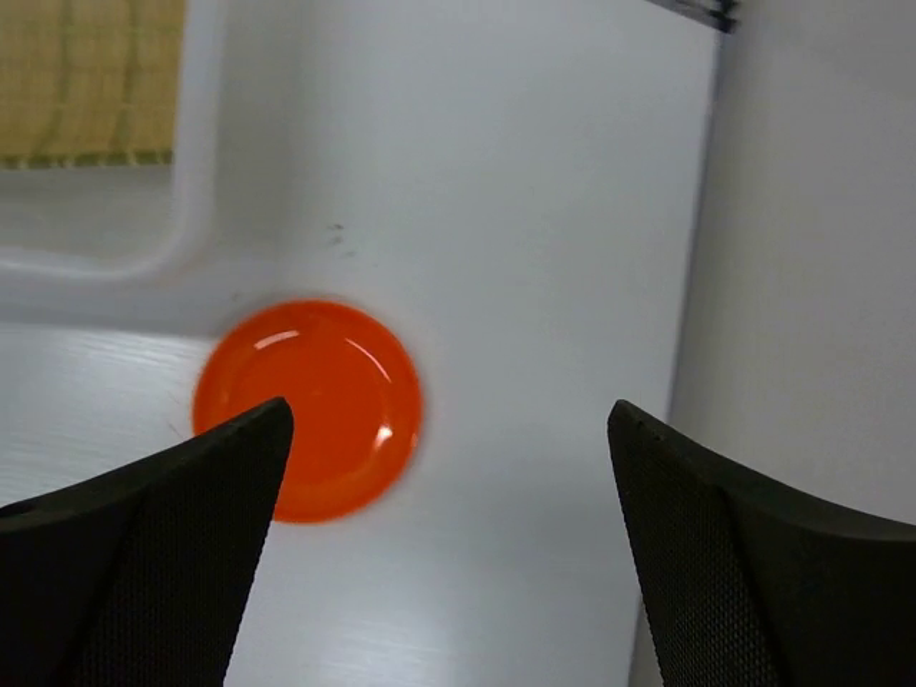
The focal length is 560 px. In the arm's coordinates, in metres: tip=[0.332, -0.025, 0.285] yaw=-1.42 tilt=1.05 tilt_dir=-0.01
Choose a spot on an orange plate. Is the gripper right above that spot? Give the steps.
Orange plate: at (319, 354)
Going straight down, the gripper lands at: (362, 422)
Error right in the picture ≈ -0.032 m
Error up in the picture ≈ 0.047 m
Picture right, in the arm's axes = (cos(yaw), sin(yaw)) = (cos(-1.42), sin(-1.42)) = (0.150, -0.989)
Picture up, in the arm's axes = (-sin(yaw), cos(yaw)) = (0.989, 0.150)
Move = error right × picture right + error up × picture up = -0.032 × (0.150, -0.989) + 0.047 × (0.989, 0.150) = (0.042, 0.039) m
Goal = tip + move = (0.332, -0.025) + (0.042, 0.039) = (0.374, 0.014) m
Distance to move = √(0.042² + 0.039²) = 0.057 m
Lined up (within 0.02 m)? 0.057 ≥ 0.02, so no
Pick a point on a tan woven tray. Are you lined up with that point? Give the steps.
Tan woven tray: at (88, 65)
Going straight down, the gripper lands at: (362, 422)
Error right in the picture ≈ -0.188 m
Error up in the picture ≈ 0.228 m
Picture right, in the arm's axes = (cos(yaw), sin(yaw)) = (cos(-1.42), sin(-1.42)) = (0.150, -0.989)
Picture up, in the arm's axes = (-sin(yaw), cos(yaw)) = (0.989, 0.150)
Move = error right × picture right + error up × picture up = -0.188 × (0.150, -0.989) + 0.228 × (0.989, 0.150) = (0.197, 0.220) m
Goal = tip + move = (0.332, -0.025) + (0.197, 0.220) = (0.529, 0.195) m
Distance to move = √(0.197² + 0.220²) = 0.295 m
Lined up (within 0.02 m)? 0.295 ≥ 0.02, so no
